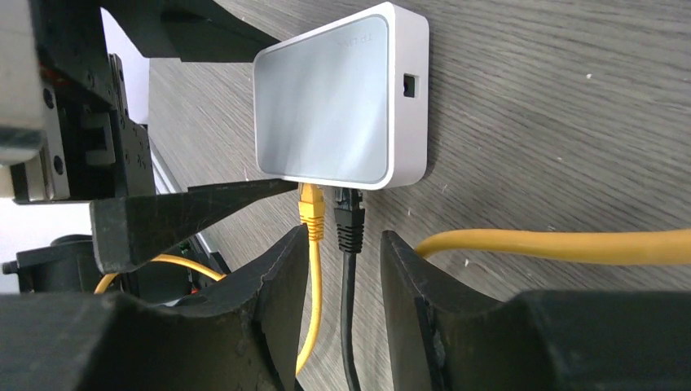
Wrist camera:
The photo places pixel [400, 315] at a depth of 8.5 centimetres.
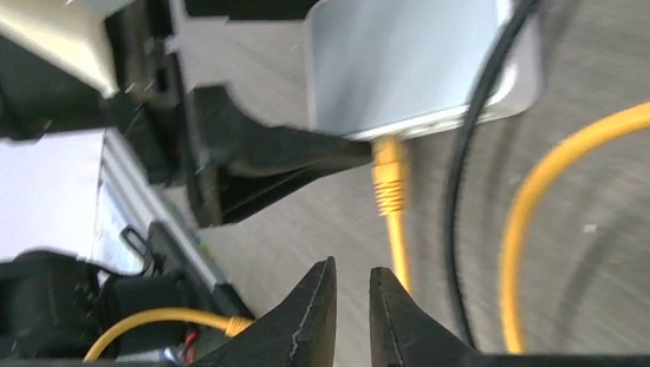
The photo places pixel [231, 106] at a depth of 14.9 centimetres.
